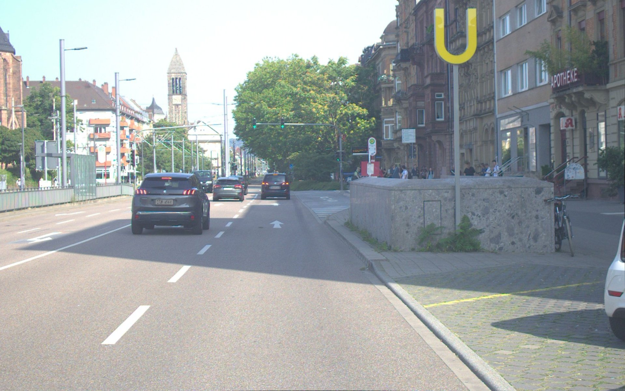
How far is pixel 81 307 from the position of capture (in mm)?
12594

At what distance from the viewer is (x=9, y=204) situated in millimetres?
44765

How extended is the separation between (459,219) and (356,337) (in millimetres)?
10480

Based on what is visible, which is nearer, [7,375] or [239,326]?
[7,375]

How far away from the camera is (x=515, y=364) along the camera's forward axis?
877 cm

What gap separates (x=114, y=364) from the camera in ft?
29.2

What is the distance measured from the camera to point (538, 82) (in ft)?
194

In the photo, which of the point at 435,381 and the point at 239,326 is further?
the point at 239,326

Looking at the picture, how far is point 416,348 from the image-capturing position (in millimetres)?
9879

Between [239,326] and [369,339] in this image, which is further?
[239,326]

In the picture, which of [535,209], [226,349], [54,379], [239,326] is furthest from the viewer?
[535,209]

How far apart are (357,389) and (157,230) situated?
22804mm

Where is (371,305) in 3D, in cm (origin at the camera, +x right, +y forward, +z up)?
(71, 1297, -131)

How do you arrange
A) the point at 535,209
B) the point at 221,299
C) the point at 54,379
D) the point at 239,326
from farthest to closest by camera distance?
the point at 535,209, the point at 221,299, the point at 239,326, the point at 54,379

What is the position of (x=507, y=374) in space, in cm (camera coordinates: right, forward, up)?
(148, 837, -136)

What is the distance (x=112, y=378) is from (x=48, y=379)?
0.46m

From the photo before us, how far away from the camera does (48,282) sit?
51.2 ft

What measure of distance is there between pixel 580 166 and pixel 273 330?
3766 centimetres

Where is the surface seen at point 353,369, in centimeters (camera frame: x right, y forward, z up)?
(34, 876, -139)

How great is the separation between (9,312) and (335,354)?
14.4 ft

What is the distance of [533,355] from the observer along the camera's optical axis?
30.3 feet

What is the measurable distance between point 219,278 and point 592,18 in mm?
34910

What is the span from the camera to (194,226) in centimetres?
2849
